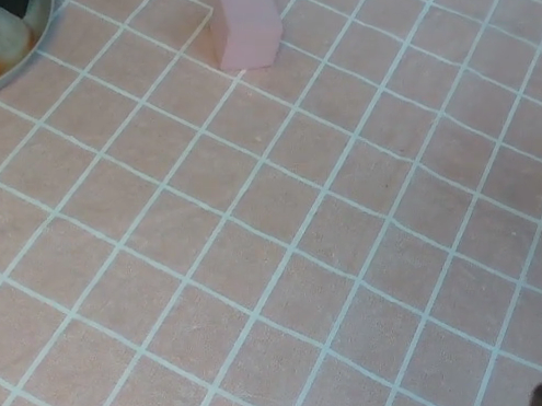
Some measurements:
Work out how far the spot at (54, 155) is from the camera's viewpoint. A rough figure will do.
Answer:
The depth is 56 cm.
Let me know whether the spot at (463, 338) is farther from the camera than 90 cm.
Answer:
No
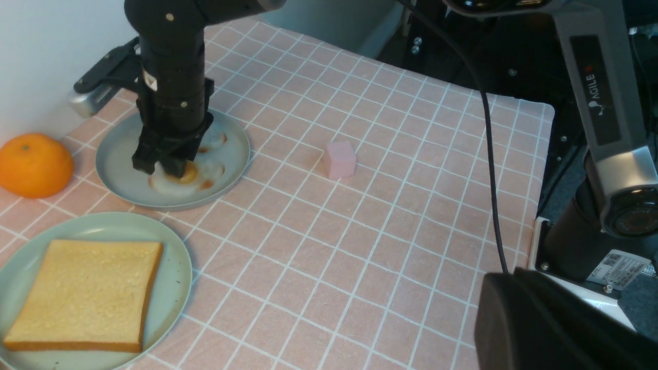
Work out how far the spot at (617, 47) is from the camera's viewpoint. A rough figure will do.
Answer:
The depth is 34 cm.
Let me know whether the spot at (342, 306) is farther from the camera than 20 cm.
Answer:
Yes
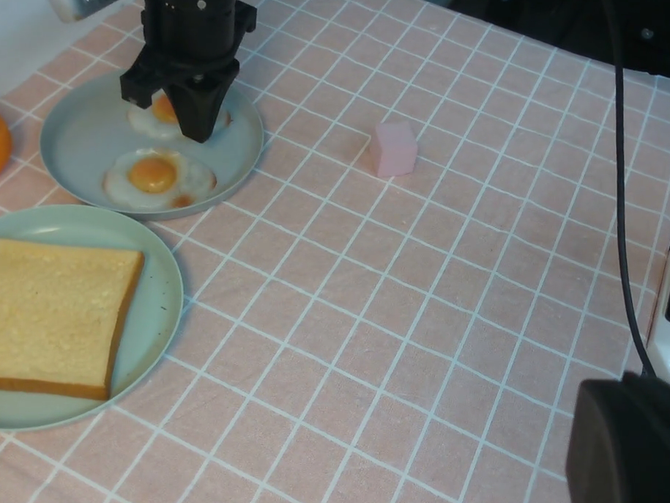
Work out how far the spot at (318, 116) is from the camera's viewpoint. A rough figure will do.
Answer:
The depth is 69 cm.
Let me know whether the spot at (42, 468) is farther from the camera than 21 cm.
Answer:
Yes
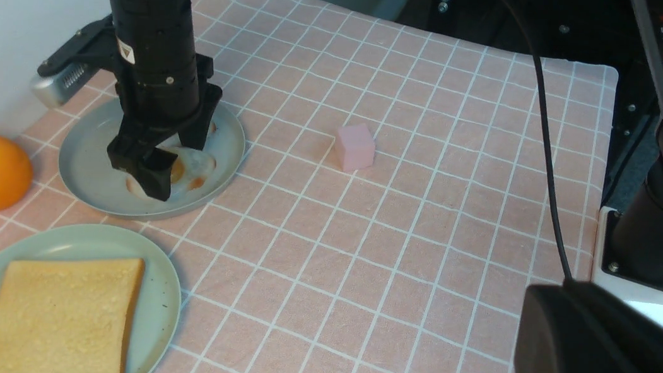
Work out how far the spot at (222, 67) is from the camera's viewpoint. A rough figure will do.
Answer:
The depth is 77 cm.
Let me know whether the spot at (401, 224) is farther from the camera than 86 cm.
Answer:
No
